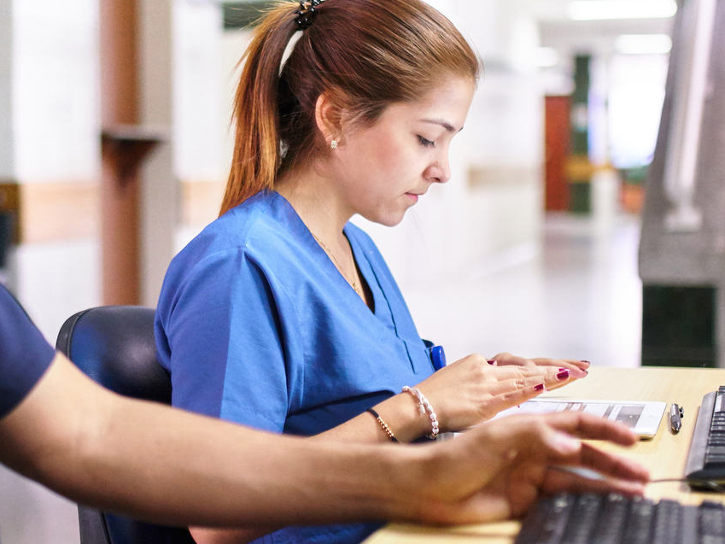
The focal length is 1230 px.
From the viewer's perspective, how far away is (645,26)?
1720 cm

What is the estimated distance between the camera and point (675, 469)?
4.28ft

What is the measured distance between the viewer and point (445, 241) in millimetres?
10221

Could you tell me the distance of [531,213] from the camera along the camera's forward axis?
1525 cm

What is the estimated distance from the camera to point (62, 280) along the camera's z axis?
6.02 metres

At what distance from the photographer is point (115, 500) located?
3.64 feet

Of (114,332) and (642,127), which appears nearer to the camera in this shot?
(114,332)

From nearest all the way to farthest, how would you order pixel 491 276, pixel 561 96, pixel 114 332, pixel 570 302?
pixel 114 332, pixel 570 302, pixel 491 276, pixel 561 96

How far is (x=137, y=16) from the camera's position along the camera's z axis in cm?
712

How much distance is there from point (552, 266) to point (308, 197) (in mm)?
10039

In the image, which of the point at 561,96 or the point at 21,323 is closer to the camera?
the point at 21,323

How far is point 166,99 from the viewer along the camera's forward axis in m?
7.11

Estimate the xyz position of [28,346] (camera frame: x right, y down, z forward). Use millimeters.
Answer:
(-299, 66, 1090)

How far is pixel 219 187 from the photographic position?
779 cm

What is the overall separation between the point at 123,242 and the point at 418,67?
18.4 ft

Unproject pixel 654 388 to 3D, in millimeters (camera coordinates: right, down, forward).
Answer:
(444, 177, 1876)

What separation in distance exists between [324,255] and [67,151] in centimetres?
456

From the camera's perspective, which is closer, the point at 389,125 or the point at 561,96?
the point at 389,125

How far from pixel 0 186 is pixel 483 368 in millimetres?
4448

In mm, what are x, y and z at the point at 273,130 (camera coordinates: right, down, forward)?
(-131, -209, 1826)

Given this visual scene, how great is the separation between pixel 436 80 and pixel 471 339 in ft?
16.7

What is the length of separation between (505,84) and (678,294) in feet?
29.7

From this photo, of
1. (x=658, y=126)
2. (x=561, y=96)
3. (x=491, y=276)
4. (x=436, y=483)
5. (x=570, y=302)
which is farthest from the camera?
(x=561, y=96)
